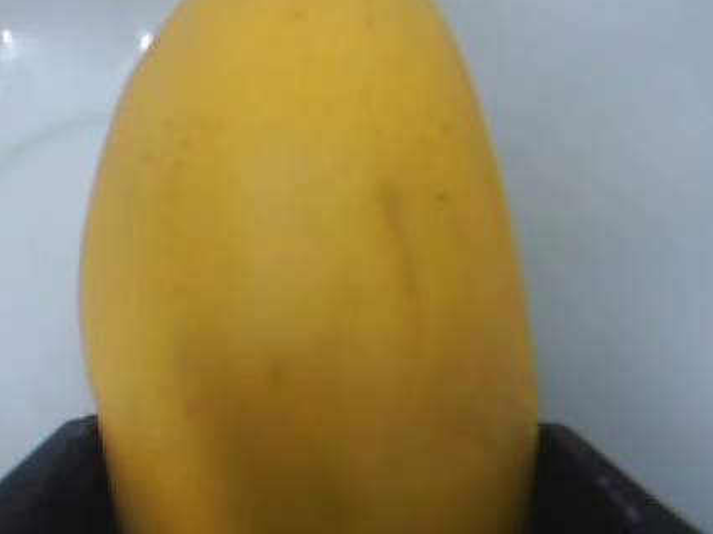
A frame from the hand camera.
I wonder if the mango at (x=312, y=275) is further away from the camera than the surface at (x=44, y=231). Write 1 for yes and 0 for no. 0
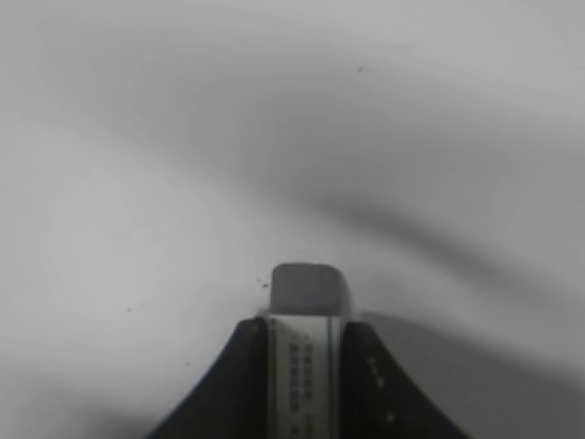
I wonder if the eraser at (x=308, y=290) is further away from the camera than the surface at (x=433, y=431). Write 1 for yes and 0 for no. 1
